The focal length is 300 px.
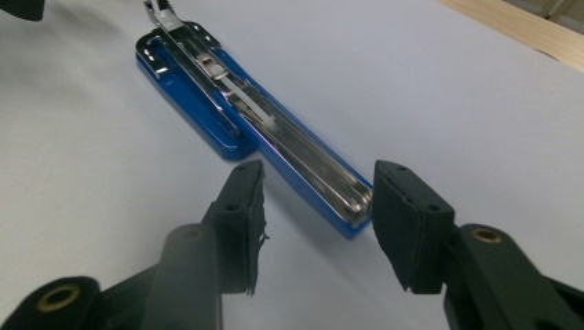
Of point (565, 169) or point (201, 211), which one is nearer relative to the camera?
point (201, 211)

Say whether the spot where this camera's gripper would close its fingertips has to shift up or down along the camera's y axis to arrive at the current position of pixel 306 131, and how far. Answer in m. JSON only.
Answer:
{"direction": "up", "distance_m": 0.024}

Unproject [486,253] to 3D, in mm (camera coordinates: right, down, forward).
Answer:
(40, 18, 60)

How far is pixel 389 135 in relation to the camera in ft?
0.657

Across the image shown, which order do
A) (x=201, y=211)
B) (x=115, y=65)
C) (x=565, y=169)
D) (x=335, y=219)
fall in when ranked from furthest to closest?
(x=115, y=65) > (x=565, y=169) > (x=201, y=211) > (x=335, y=219)

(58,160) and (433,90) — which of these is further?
(433,90)

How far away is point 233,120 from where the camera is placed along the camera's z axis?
0.563 feet

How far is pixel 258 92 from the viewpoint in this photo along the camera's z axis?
17.4 cm

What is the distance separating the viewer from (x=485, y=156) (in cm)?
19.3

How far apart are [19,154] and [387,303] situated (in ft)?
0.757

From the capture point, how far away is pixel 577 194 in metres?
0.180

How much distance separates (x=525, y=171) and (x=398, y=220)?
161 millimetres

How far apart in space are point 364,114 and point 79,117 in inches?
7.69

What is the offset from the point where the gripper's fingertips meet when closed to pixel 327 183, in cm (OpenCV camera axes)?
(0.7, 0.2, 2.5)

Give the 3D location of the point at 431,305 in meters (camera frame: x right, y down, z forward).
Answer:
(0.068, 0.069, 0.144)

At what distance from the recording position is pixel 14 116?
0.201m

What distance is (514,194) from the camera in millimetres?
179

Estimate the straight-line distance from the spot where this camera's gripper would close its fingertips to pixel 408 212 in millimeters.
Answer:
43

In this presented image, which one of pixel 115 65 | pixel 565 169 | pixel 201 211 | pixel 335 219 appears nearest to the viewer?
pixel 335 219

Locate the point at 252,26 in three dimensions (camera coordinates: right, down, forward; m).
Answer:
(-0.034, -0.122, 0.263)

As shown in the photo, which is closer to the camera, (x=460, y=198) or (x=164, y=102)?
(x=460, y=198)

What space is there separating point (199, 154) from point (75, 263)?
85mm

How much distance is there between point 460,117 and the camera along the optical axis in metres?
0.211

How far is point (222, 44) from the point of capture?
0.812ft

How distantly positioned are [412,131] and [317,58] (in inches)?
3.78

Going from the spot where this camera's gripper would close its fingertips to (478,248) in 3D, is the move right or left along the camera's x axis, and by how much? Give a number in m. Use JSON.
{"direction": "right", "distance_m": 0.030}

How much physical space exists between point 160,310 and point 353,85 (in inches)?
8.11
